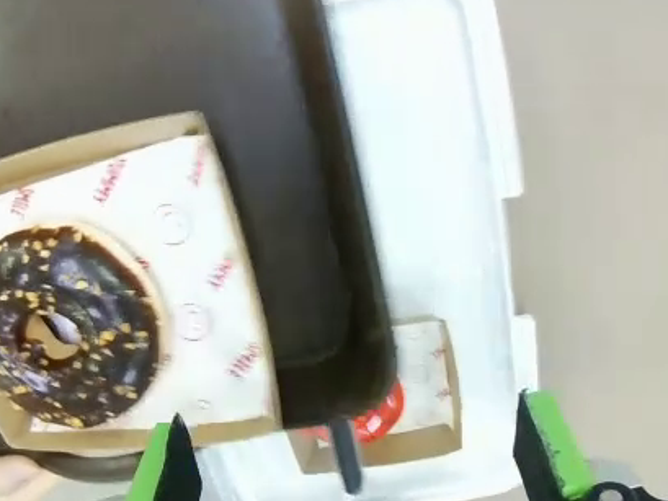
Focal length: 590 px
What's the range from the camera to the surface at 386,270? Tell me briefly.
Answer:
The surface at 386,270 is at a depth of 46.1 centimeters.
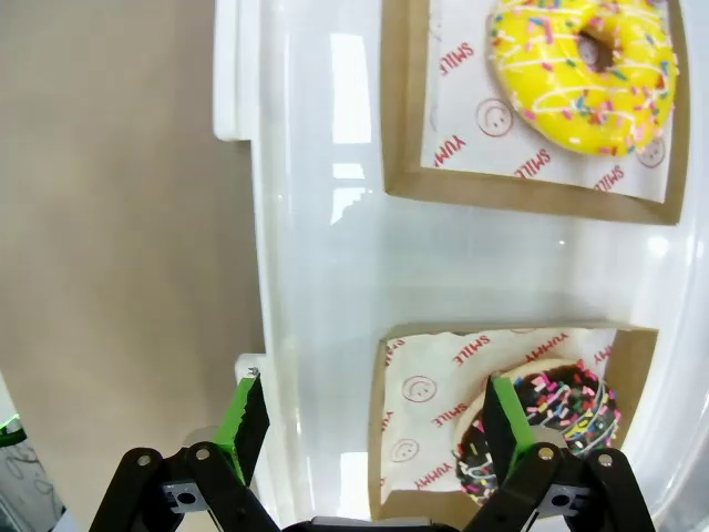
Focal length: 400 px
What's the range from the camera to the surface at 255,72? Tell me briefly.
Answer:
The surface at 255,72 is at a depth of 14.8 centimeters.
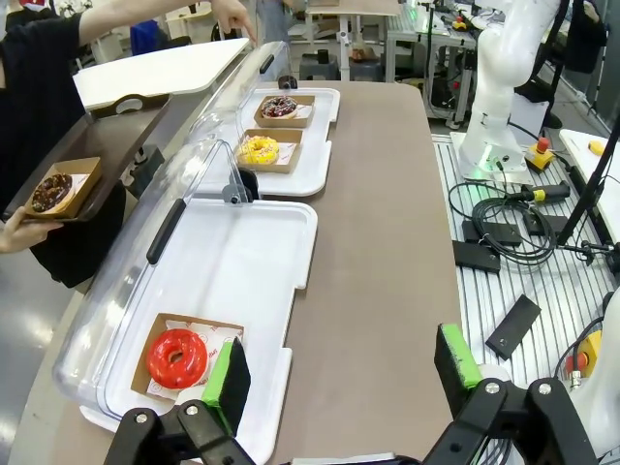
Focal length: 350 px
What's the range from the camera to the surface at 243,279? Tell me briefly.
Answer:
The surface at 243,279 is at a depth of 55.6 centimeters.
